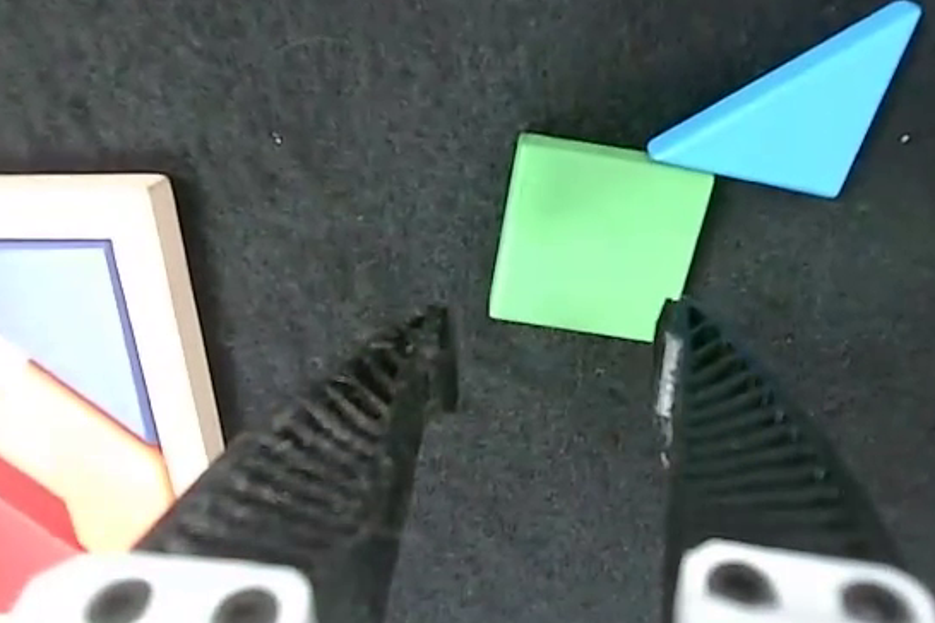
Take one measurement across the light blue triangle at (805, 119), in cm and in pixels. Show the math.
Physical size ≈ 2.4 cm
Opposite edges: (777, 69), (842, 183)
Size in the image = √((842 - 777)² + (183 - 69)²) = 131 px
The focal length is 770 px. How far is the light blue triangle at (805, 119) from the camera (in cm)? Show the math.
Depth = focal length × physical size / size in the image = 770 × 2.4 / 131 = 14.1 cm
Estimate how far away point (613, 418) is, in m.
0.168
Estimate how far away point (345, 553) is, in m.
0.082
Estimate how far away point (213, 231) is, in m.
0.159
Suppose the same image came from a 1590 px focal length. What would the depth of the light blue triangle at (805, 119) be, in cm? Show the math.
Depth = focal length × physical size / size in the image = 1590 × 2.4 / 131 = 29.1 cm
